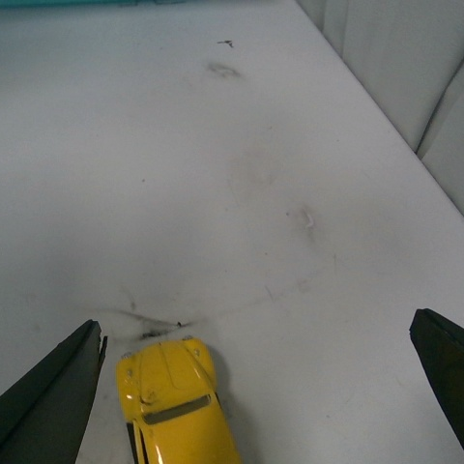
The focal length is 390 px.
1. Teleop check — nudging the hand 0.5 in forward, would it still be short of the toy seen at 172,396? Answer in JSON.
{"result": true}
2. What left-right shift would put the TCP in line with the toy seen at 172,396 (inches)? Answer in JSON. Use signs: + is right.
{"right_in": -0.9}
